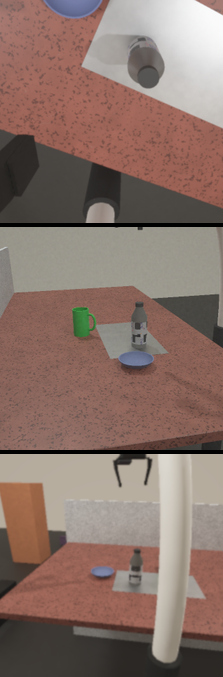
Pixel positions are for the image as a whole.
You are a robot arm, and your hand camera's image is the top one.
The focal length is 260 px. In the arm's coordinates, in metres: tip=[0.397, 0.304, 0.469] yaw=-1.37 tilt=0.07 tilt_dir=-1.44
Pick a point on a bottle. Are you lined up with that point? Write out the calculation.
Bottle: at (145, 61)
Spot straight below the gripper: (137, 19)
Gap right in the picture: about 0.007 m
Gap up in the picture: about -0.043 m
Picture right, in the arm's axes = (cos(yaw), sin(yaw)) = (cos(-1.37), sin(-1.37)) = (0.199, -0.980)
Picture up, in the arm's axes = (-sin(yaw), cos(yaw)) = (0.980, 0.199)
Move = gap right * picture right + gap up * picture up = 0.007 * (0.199, -0.980) + (-0.043) * (0.980, 0.199) = (-0.041, -0.015) m
Target = tip + move = (0.397, 0.304) + (-0.041, -0.015) = (0.356, 0.289) m
Length of the move = sqrt((-0.041)^2 + (-0.015)^2) = 0.044 m
Lined up (within 0.02 m)? 0.044 >= 0.02, so no
